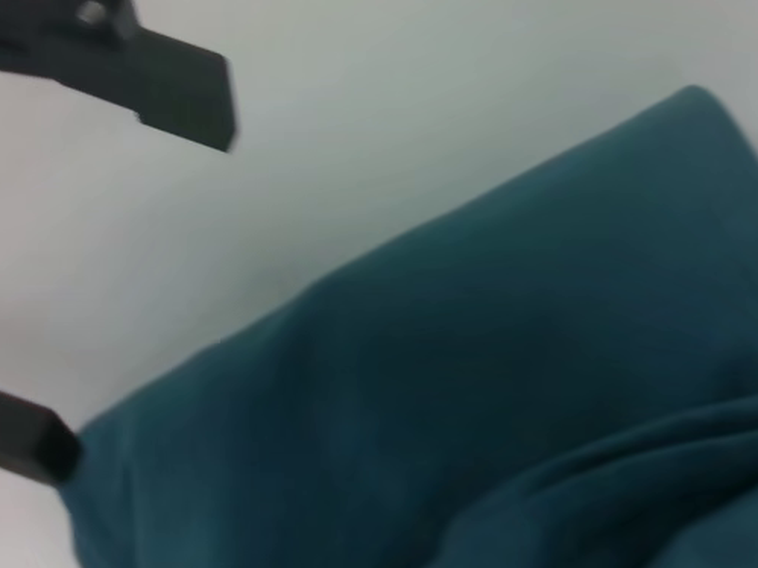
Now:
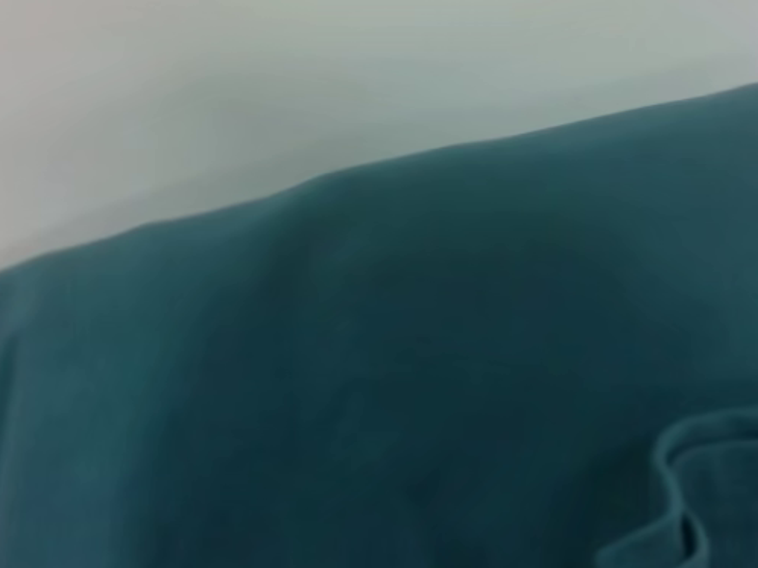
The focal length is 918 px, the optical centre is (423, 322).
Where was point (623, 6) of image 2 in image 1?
[543, 51]
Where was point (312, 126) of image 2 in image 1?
[302, 233]
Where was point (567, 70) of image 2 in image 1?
[502, 124]
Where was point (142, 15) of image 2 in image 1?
[161, 179]
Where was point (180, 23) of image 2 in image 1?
[190, 177]
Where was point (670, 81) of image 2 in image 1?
[595, 106]
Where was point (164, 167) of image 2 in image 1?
[201, 296]
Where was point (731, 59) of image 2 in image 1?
[648, 70]
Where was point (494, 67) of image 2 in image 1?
[440, 140]
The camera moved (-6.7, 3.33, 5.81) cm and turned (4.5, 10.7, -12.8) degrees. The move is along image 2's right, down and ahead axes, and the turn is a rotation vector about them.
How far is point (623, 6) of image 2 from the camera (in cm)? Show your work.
Match in image 1: (543, 51)
Lens distortion: small
With the camera's turn undone = (543, 51) rotated by (-4.5, -10.7, 12.8) degrees = (419, 143)
Shift in x = 419 - 623 = -204 px
Pixels from centre = 419 - 423 = -4 px
Depth = (focal length · move right - pixels from centre · move ahead) / shift = (918 · (-6.7) - (-4) · 5.81) / (-204) = (-6150.6 - (-23.24)) / (-204) = -6127.36 / (-204) = 30.0 cm
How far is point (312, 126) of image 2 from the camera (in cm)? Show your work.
Match in image 1: (302, 233)
Lens distortion: small
With the camera's turn undone = (302, 233) rotated by (-4.5, -10.7, 12.8) degrees = (140, 258)
Shift in x = 140 - 312 = -172 px
Pixels from centre = 140 - 423 = -283 px
Depth = (focal length · move right - pixels from centre · move ahead) / shift = (918 · (-6.7) - (-283) · 5.81) / (-172) = (-6150.6 - (-1644.23)) / (-172) = -4506.37 / (-172) = 26.2 cm
